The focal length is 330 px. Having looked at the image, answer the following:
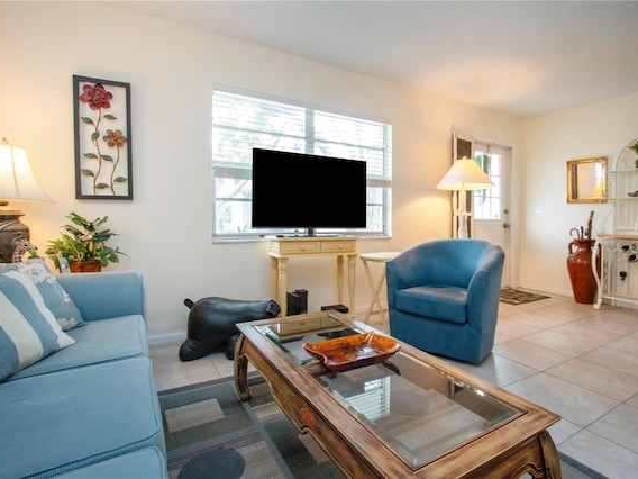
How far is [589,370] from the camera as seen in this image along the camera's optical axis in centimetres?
215

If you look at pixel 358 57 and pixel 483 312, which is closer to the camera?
pixel 483 312

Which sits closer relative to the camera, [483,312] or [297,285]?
[483,312]

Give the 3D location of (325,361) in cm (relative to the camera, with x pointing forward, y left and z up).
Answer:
(123, -2, -46)

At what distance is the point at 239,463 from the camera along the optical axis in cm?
125

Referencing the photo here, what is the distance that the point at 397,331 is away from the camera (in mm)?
2494

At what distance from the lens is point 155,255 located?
2.48m

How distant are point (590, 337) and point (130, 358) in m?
3.37

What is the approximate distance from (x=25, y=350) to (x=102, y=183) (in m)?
1.54

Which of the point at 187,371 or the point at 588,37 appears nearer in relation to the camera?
the point at 187,371

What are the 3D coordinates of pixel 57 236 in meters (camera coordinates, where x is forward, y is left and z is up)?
(2.19, 1.79, 0.02)

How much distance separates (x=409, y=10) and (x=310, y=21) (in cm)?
72

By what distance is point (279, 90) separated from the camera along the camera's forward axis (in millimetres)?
2939

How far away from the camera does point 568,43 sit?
9.20 ft

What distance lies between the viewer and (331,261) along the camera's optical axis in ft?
10.7

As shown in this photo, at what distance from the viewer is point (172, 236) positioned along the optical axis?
8.34ft

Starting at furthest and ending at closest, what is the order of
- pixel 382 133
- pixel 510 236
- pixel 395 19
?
1. pixel 510 236
2. pixel 382 133
3. pixel 395 19

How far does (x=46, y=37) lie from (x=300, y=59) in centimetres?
190

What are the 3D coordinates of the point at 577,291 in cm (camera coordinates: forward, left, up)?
(399, -309, -62)

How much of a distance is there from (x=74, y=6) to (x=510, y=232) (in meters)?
5.39

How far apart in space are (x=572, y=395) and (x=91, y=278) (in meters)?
2.71

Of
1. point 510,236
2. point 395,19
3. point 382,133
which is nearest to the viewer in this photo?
point 395,19

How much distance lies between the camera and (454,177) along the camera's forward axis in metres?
3.11
